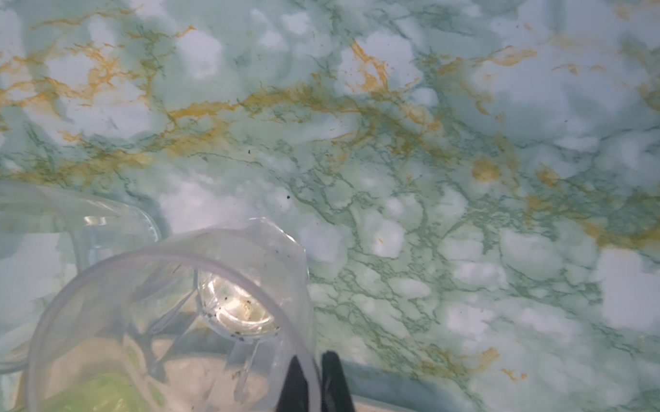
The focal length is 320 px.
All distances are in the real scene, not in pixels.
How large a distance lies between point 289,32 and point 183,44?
0.071 metres

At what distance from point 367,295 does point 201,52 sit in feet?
0.589

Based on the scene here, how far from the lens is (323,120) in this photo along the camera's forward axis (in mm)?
201

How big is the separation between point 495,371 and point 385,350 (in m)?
0.063

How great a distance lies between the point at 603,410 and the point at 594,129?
5.91 inches

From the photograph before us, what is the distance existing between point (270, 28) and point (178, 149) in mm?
95

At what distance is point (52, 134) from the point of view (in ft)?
0.669

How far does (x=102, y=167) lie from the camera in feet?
0.667

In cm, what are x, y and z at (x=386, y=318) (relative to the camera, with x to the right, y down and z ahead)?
(3.3, 6.3, 20.1)

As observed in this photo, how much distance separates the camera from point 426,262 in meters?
0.200

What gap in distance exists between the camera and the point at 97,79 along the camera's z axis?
203mm

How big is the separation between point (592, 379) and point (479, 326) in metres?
0.066

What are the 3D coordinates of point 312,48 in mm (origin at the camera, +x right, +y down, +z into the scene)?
(-11, -94, 201)

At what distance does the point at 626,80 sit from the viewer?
19.8cm

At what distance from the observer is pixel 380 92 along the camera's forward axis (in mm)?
200

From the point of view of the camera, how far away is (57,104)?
0.668 ft

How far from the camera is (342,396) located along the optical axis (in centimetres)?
7.8

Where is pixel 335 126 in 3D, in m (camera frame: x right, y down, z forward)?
(0.003, -0.047, 0.201)
